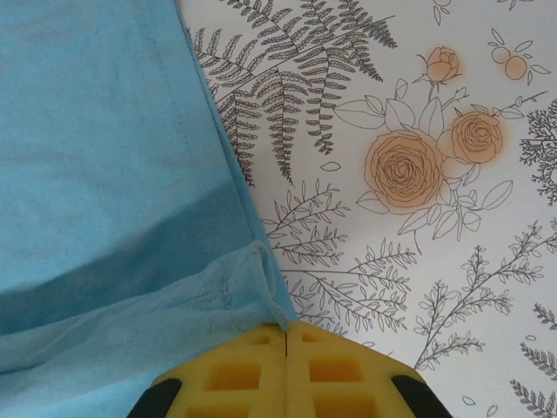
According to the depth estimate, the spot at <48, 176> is 15.1cm from the camera.
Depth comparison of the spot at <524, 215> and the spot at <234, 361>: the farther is the spot at <524, 215>.
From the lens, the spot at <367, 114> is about 16.4cm away.
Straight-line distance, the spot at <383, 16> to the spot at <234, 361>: 17.2cm.
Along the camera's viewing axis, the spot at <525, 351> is 16.1cm out.
